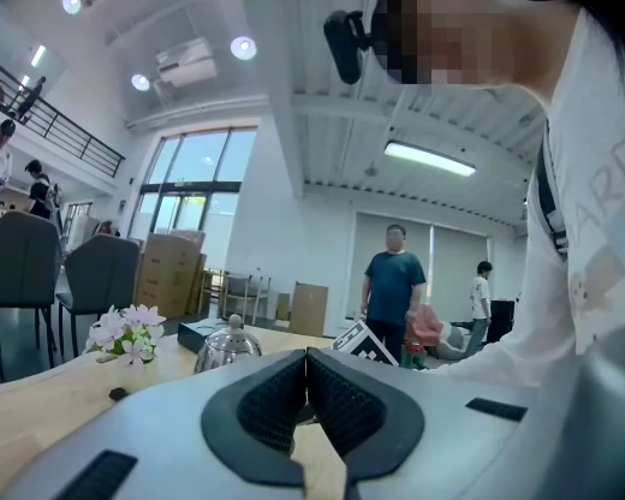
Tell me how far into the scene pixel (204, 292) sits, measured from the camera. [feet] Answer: About 8 feet from the camera.
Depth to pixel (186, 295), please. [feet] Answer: It's about 7 feet away.
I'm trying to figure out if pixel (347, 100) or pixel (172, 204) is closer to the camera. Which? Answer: Pixel (347, 100), it seems.
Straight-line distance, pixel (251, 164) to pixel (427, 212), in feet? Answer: Best guess: 13 feet.
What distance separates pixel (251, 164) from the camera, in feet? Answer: About 11 feet.
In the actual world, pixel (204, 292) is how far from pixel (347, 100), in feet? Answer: The distance is about 10 feet.
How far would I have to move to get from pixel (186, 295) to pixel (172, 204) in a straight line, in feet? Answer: Roughly 9 feet in a straight line.
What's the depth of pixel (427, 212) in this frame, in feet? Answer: Depth: 12 feet.
